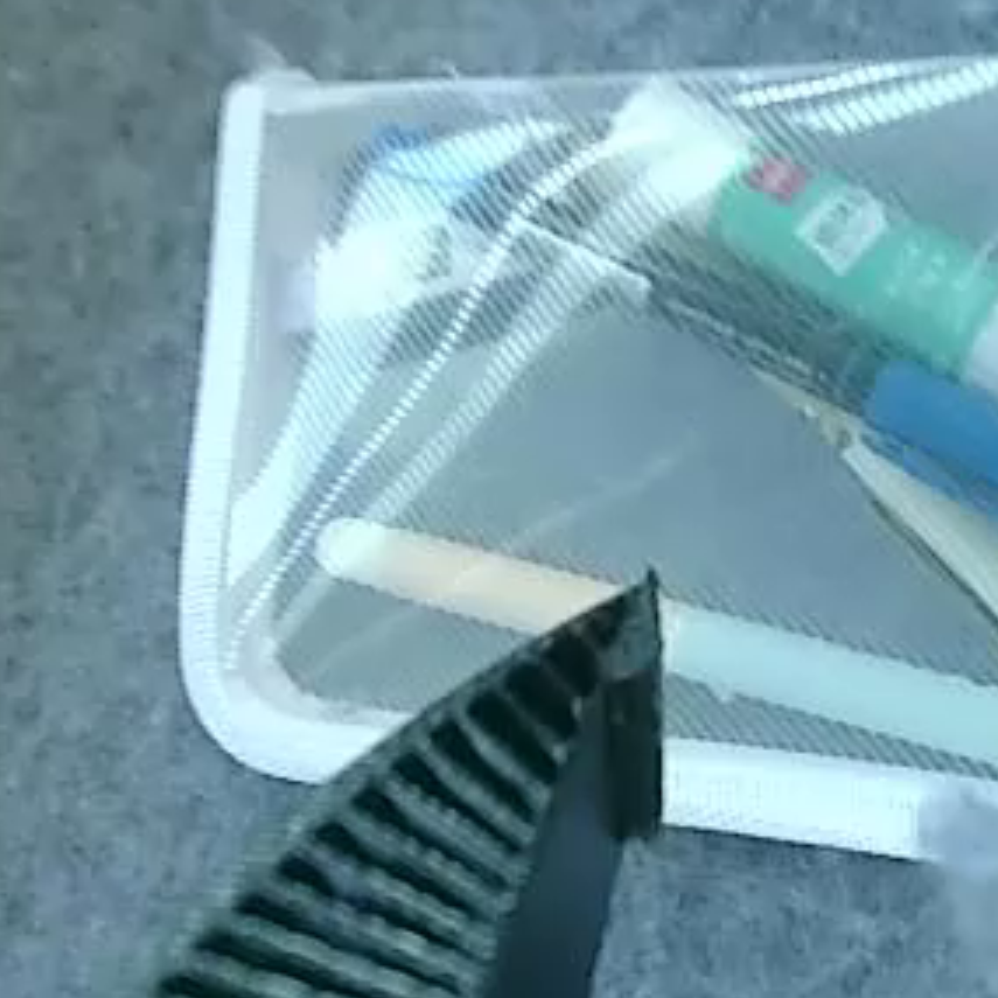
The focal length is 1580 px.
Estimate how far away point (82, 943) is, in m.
0.31
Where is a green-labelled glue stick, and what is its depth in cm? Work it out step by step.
Position in the image: (912, 285)
Edge pixels: (812, 296), (867, 194)
Size in pixels = sqrt((867 - 812)**2 + (296 - 194)**2) = 116 px
Actual size ~ 2.0 cm
Distance = focal length * actual size / size in pixels = 1580 * 2.0 / 116 = 27.2 cm
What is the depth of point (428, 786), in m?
0.11
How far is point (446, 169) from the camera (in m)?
0.30
